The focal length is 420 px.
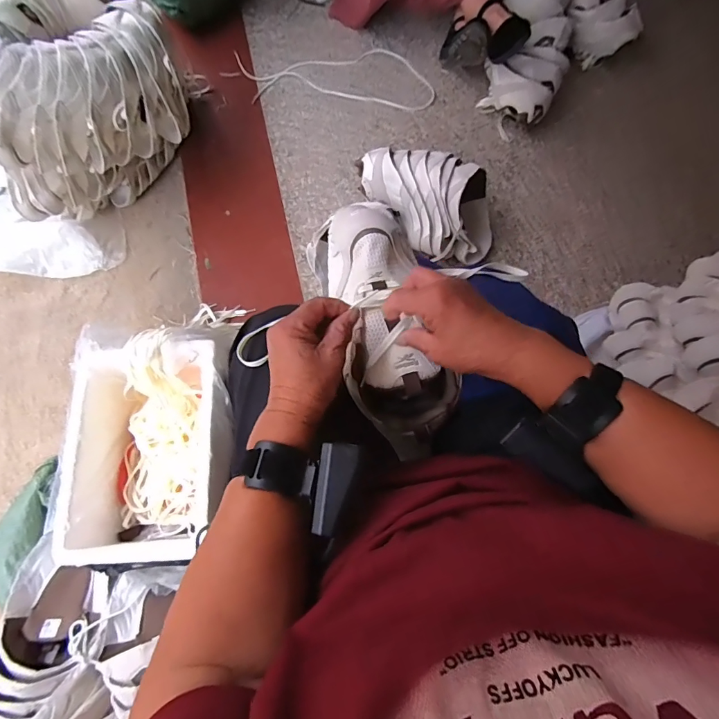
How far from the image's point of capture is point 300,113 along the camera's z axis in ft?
3.471

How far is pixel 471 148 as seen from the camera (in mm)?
1050

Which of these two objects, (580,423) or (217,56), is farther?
(217,56)

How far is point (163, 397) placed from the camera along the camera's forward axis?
0.740 m

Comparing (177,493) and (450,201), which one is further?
(450,201)

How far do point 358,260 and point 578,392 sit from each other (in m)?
0.260

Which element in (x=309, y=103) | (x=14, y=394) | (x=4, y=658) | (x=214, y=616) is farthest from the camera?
(x=309, y=103)

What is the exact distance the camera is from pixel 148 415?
757 millimetres

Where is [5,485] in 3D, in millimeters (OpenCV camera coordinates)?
(-721, 256, 859)

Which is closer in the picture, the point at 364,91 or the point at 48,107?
the point at 48,107

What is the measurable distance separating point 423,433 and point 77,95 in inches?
32.03

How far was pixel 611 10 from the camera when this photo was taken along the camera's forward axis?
107.0 centimetres

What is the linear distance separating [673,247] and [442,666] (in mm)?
1107

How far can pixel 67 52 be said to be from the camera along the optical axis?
0.694 meters

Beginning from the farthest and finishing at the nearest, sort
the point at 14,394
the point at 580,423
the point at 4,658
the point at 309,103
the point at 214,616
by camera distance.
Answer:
the point at 309,103, the point at 14,394, the point at 4,658, the point at 580,423, the point at 214,616

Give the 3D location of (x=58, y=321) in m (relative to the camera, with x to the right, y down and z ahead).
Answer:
(-0.669, -0.084, 0.938)

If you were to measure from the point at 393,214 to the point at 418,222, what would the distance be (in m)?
0.056

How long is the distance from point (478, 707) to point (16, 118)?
0.957 meters

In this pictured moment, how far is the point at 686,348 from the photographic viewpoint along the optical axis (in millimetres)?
686

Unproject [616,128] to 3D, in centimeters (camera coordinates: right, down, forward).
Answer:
(67.2, -60.5, 110.6)

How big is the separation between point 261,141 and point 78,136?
1.299 feet

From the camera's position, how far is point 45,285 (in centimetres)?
95.4

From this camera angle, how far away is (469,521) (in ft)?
1.007
